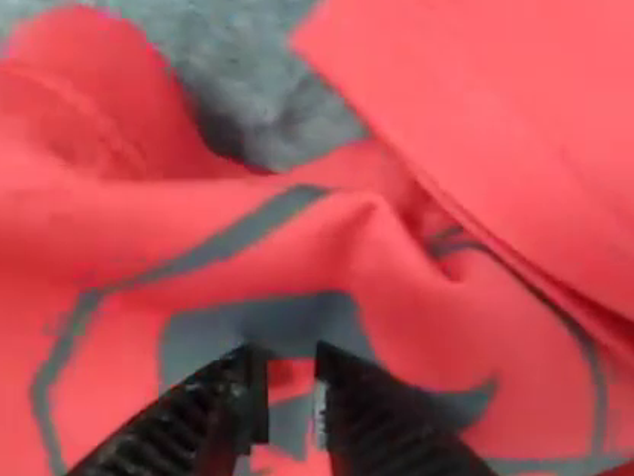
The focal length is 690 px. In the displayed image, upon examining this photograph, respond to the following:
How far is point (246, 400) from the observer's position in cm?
12.2

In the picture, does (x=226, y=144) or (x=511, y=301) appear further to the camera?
(x=226, y=144)

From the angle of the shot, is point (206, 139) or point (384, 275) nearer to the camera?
point (384, 275)

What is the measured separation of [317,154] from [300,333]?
0.124 feet

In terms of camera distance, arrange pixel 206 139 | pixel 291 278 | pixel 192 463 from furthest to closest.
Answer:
pixel 206 139 > pixel 291 278 > pixel 192 463

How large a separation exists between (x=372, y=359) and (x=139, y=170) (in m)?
0.052

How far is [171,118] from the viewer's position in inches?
5.04

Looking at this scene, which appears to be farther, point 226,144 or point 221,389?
point 226,144

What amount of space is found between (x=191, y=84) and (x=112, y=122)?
26 mm

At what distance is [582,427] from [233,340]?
0.208 ft

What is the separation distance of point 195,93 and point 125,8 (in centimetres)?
2.0

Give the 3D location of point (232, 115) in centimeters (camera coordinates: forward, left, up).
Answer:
(14.0, 1.7, 2.4)

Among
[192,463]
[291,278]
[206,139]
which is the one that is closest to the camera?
[192,463]

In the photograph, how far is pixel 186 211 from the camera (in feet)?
0.381

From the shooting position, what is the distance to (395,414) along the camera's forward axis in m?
0.108

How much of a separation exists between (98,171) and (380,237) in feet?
0.156

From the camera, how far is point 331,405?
0.115 meters

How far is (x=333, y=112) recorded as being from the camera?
0.454ft

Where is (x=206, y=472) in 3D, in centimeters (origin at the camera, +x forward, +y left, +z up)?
(10.1, 1.6, -3.5)

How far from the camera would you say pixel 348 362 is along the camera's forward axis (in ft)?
0.400

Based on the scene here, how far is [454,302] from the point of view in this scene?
11.1 cm

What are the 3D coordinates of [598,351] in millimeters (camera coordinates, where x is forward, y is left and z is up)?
(114, -46, -19)

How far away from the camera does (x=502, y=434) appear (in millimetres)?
114
